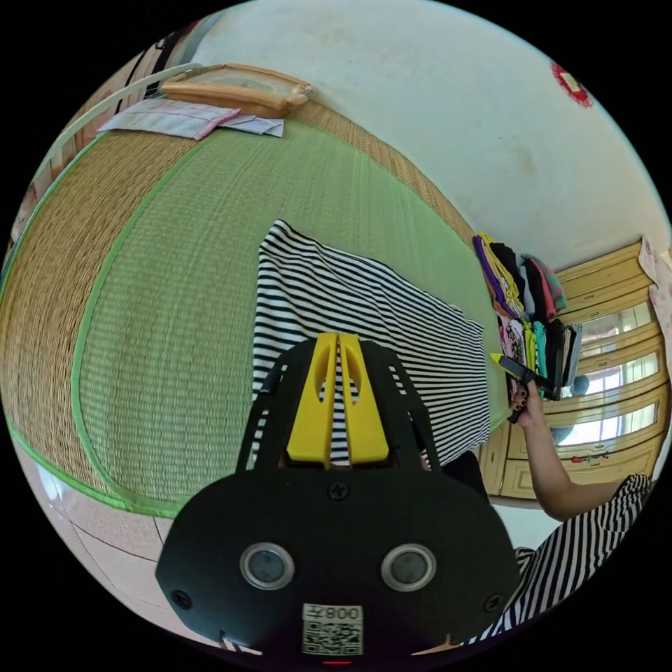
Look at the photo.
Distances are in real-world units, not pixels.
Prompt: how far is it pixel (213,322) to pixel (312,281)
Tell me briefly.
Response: I get 15.9 cm.

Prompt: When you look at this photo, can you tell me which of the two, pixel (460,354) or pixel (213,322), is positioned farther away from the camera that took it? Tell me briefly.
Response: Probably pixel (460,354).

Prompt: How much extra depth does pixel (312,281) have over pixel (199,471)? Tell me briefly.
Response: Roughly 12.5 cm farther from the camera.

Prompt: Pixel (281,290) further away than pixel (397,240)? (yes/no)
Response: no

